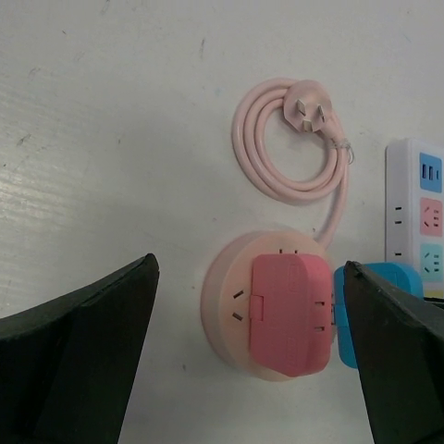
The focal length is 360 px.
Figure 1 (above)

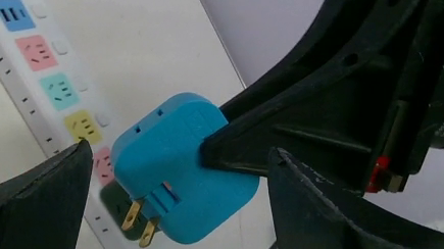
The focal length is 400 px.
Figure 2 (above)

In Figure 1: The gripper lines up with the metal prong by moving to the right.
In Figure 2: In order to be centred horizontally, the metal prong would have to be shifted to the right.
